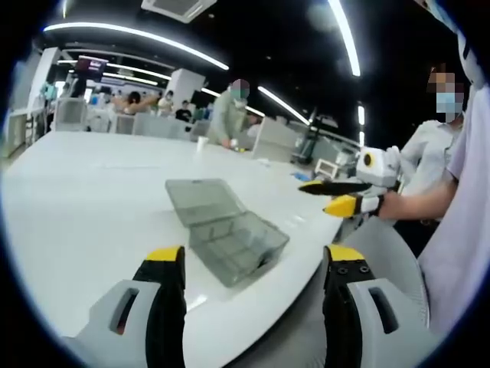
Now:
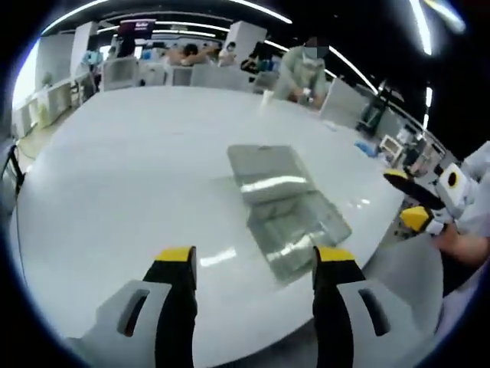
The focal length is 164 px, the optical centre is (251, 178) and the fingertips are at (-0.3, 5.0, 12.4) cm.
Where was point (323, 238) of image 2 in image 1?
[263, 249]
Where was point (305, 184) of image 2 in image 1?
[238, 207]
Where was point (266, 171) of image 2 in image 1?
[200, 199]
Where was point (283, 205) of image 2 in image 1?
[220, 227]
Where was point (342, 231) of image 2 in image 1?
[280, 239]
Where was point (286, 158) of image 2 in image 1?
[218, 188]
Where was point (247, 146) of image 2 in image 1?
[183, 180]
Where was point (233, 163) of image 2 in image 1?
[170, 194]
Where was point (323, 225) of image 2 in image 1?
[261, 239]
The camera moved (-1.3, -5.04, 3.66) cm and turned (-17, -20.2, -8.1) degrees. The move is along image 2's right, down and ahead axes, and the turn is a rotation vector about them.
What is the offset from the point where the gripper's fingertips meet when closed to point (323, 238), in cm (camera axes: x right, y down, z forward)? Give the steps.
Match in image 1: (263, 249)
Lens distortion: too large to triangulate
Depth ≈ 25.0 cm
Right of the camera ≈ 12.5 cm
Down from the camera ≈ 10.3 cm
Offset = (right, down, depth) - fingertips = (12.5, 10.3, 25.0) - (-0.3, 5.0, 12.4) = (12.8, 5.3, 12.6) cm
If I closed now, would that point be between the fingertips? no
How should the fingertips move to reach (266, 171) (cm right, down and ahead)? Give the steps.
Match in image 1: (200, 199)
Lens distortion: small
Corrected for the turn = (200, 199) rotated by (17, 20.2, 8.1) degrees = (260, 147)
Shift in y = 147 - 171 = -24 px
Pixels from centre = 147 - 178 = -31 px
Depth = (focal length × move down - pixels from centre × move ahead) / shift = (164 × (-5.04) - (-31) × 3.66) / (-24) = (-826.56 - (-113.46)) / (-24) = -713.1 / (-24) = 29.7 cm
Right of the camera = (x - centre x) × depth / focal length = (266 - 251) × 29.7 / 164 = 2.7 cm
Down from the camera = (y - centre y) × depth / focal length = (171 - 178) × 29.7 / 164 = -1.3 cm
Offset = (right, down, depth) - fingertips = (2.7, -1.3, 29.7) - (-0.3, 5.0, 12.4) = (3.0, -6.3, 17.3) cm
If I closed now, would that point be between the fingertips? no
